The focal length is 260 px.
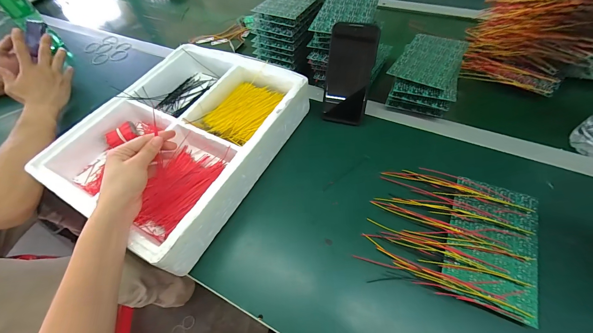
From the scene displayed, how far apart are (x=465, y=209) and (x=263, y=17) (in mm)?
513

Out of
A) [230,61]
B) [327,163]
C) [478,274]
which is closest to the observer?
[478,274]

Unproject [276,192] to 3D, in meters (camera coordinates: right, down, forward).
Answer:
(-0.034, 0.044, 0.443)

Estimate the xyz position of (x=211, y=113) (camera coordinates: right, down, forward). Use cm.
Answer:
(-16.0, -9.9, 49.1)

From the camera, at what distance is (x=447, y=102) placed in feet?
1.494

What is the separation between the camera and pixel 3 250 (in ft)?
2.421

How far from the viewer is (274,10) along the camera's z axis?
0.522 metres

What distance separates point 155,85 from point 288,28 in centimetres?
29.8

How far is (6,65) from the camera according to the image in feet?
2.024

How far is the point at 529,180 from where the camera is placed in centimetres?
41.4

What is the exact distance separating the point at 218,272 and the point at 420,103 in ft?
1.448

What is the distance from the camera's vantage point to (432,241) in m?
0.359

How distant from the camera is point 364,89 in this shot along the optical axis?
469 mm

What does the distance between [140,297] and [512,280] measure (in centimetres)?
75.9

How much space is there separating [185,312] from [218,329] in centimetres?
15.0

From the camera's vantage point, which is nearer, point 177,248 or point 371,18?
point 177,248

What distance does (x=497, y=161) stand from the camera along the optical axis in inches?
17.02

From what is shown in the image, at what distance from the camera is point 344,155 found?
1.528 ft

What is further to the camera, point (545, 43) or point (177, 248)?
point (545, 43)

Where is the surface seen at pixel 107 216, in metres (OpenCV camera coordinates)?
(-0.217, 0.057, 0.300)

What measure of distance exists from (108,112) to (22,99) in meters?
0.249

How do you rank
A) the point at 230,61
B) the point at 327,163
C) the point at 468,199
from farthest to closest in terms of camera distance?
the point at 230,61, the point at 327,163, the point at 468,199

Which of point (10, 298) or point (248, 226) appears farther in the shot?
point (10, 298)
